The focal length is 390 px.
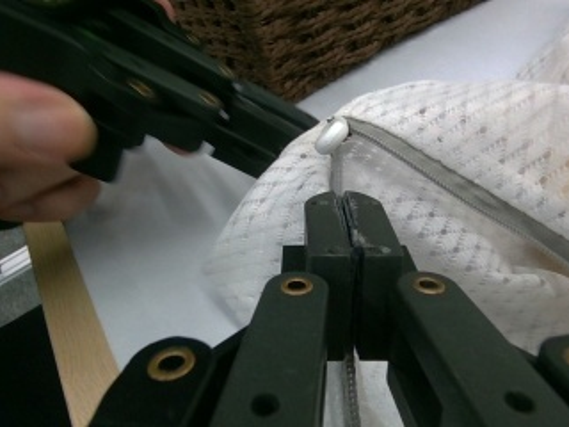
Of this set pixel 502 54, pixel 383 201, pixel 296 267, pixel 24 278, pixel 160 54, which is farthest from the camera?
pixel 24 278

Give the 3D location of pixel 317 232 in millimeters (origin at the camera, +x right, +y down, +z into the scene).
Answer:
(7, 4, 84)

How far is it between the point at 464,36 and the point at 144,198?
0.215 m

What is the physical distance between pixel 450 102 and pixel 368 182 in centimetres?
3.3

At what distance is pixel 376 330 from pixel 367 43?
195 millimetres

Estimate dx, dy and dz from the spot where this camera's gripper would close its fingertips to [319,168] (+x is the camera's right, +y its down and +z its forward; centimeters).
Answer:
(-0.8, -2.0, 0.3)

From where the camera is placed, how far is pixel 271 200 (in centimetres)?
11.9

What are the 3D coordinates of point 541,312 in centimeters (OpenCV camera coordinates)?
(6.8, 2.6, 9.6)

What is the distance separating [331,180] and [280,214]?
0.73 inches

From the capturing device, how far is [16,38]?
11.0 centimetres

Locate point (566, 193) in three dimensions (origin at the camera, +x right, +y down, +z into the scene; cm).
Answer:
(7.3, -0.5, 9.4)

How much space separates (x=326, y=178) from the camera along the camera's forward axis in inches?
4.48

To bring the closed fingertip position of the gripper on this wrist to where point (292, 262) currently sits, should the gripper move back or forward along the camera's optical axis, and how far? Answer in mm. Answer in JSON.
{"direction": "back", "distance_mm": 23}

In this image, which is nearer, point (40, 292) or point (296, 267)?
point (296, 267)

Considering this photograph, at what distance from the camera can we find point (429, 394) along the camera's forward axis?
0.202 ft

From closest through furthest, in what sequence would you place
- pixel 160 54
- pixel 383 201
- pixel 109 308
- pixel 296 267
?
pixel 296 267 → pixel 383 201 → pixel 160 54 → pixel 109 308

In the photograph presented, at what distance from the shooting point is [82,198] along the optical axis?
0.591 feet

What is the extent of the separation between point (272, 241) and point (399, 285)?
0.056m

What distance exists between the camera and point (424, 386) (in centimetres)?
6.3

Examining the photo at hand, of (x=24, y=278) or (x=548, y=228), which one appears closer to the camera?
(x=548, y=228)

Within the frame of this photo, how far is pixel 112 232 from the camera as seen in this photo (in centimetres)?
20.0

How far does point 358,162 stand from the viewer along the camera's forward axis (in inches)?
4.44

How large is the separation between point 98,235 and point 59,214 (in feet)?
0.093

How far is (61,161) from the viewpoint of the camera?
120 mm

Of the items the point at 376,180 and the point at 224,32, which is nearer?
the point at 376,180

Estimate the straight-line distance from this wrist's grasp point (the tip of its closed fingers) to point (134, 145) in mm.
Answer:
78

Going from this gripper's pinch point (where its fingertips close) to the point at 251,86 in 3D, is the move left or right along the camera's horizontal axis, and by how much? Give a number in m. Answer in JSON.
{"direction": "left", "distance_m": 0.031}
